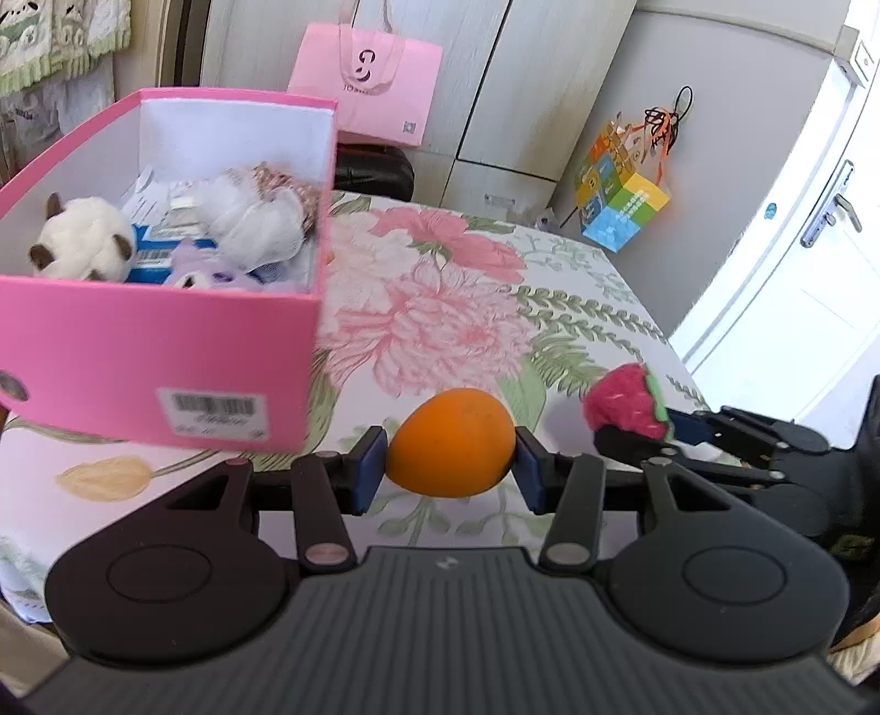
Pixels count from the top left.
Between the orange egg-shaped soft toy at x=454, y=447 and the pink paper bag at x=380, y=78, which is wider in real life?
pink paper bag
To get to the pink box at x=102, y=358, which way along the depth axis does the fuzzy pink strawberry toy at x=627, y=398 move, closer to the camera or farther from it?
closer
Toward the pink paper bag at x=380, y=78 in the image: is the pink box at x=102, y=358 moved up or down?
up
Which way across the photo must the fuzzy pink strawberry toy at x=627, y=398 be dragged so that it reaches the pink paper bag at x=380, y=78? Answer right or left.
left
